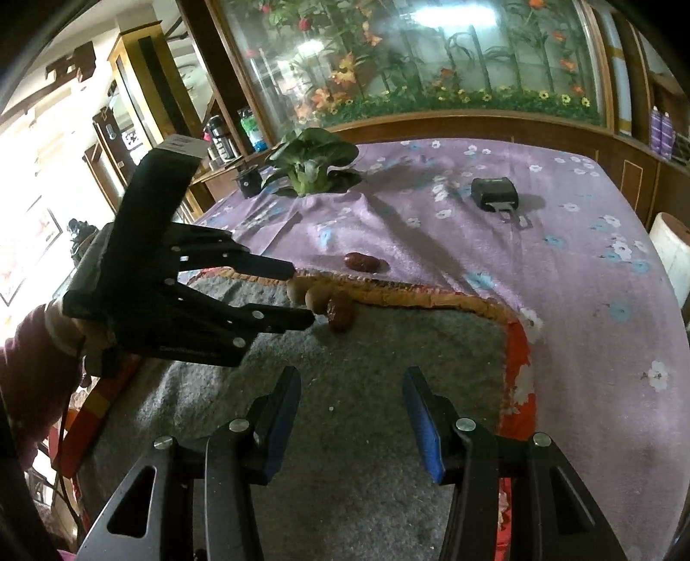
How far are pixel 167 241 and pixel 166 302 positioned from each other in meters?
0.07

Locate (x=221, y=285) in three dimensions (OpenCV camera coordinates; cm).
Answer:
(-14.8, -2.6, 28.6)

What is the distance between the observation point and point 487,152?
375 mm

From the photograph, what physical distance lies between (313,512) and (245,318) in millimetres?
119

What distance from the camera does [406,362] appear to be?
0.16 metres

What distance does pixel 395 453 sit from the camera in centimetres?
12.3

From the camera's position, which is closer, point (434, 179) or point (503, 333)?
point (503, 333)

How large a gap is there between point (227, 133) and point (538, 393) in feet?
6.90

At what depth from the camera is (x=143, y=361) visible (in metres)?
0.24

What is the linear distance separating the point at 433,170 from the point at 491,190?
0.506 feet

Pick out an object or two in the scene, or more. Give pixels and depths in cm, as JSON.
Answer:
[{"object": "leafy green vegetable", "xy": [310, 164], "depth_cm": 33.8}, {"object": "mat", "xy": [388, 345], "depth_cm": 17.1}, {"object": "tan fruits", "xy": [317, 297], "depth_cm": 19.7}, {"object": "date", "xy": [340, 310], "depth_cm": 18.7}, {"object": "small black pot", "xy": [248, 181], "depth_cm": 52.5}]

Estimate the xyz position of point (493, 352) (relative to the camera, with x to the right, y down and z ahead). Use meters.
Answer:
(0.084, 0.026, 0.135)

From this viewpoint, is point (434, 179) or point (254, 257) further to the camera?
point (434, 179)

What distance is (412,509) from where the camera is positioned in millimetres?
99

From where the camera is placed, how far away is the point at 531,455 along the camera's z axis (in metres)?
0.06

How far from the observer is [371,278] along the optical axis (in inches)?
8.74

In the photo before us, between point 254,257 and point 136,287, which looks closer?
point 136,287

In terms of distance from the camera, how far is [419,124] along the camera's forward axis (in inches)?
37.59
